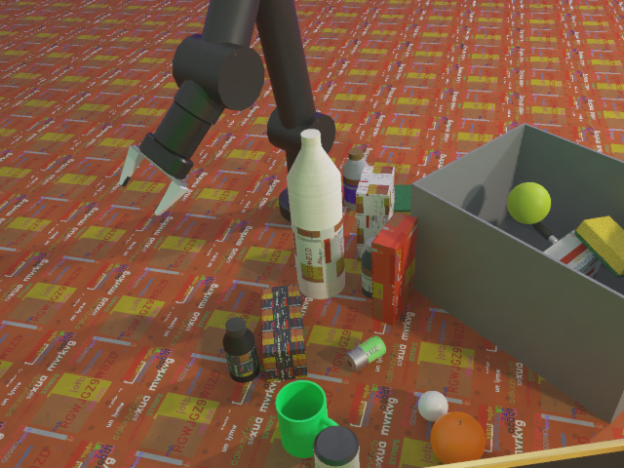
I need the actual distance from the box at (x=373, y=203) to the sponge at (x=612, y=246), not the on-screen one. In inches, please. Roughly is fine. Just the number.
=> 16
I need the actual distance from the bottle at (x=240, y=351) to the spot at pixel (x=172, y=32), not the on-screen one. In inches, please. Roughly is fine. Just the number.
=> 68
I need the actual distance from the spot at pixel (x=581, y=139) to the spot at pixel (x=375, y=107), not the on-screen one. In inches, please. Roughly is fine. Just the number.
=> 22
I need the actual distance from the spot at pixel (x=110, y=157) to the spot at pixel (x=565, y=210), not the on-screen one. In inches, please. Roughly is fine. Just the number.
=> 43
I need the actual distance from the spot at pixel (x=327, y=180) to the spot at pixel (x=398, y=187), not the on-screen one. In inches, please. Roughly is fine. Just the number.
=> 15
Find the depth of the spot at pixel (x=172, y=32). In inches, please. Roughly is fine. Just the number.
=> 90
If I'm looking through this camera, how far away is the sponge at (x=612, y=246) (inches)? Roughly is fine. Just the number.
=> 37
